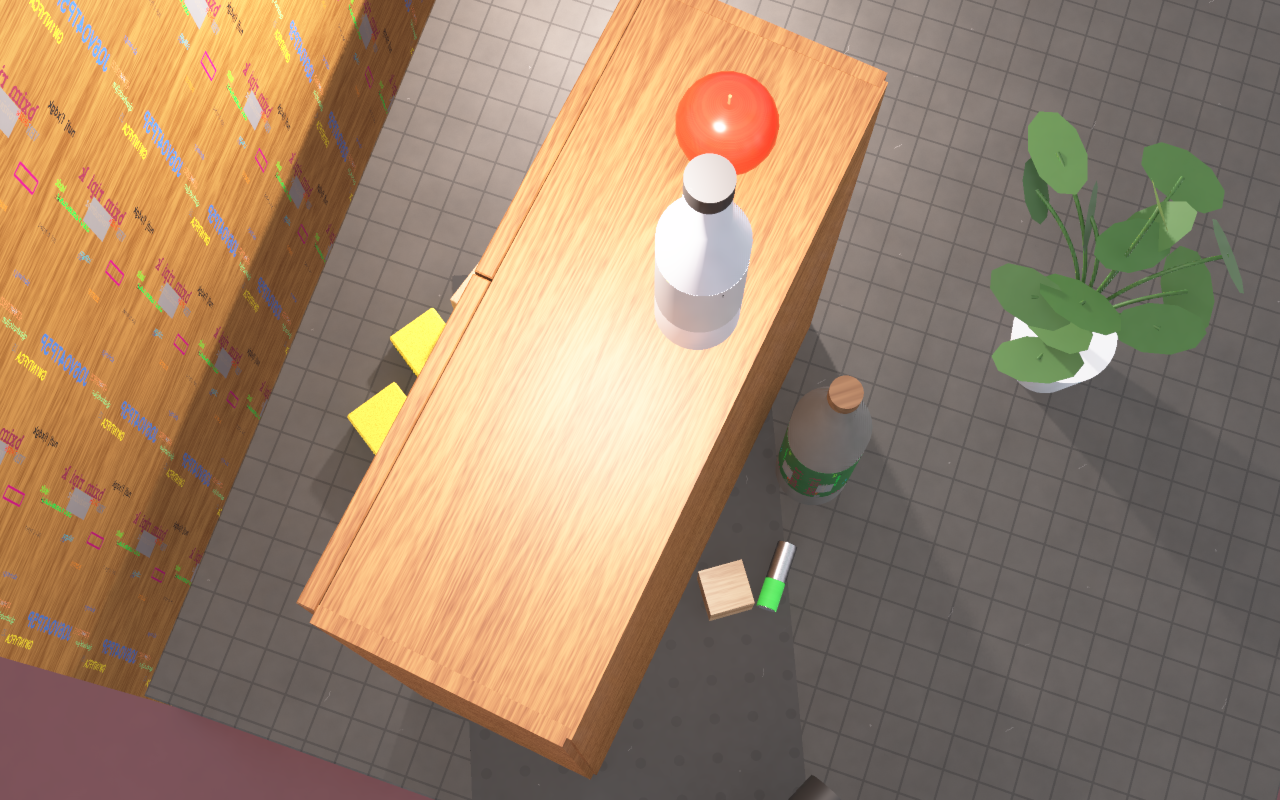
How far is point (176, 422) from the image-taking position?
1.853 meters

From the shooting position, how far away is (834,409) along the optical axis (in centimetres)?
140.9

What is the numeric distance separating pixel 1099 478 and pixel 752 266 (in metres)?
0.700

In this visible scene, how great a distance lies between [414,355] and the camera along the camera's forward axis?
5.568 feet

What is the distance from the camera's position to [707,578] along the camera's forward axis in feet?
5.295

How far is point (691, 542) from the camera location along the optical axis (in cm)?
138.2

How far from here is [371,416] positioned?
65.83 inches

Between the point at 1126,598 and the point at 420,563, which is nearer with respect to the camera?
the point at 420,563

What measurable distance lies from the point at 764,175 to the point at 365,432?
0.661 m

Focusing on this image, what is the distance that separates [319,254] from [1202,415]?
1.139m

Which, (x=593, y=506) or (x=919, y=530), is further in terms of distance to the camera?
(x=919, y=530)

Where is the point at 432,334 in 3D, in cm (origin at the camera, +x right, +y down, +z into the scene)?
(-21.8, -6.9, 170.3)

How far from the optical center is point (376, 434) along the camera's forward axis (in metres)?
1.667

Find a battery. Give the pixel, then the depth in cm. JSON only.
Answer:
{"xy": [776, 576], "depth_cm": 163.9}

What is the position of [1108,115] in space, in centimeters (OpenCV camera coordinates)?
(51.9, -31.5, 179.5)

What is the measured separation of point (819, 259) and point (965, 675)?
1.718 feet

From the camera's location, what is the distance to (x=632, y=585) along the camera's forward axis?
1080mm

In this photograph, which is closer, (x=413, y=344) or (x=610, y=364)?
(x=610, y=364)
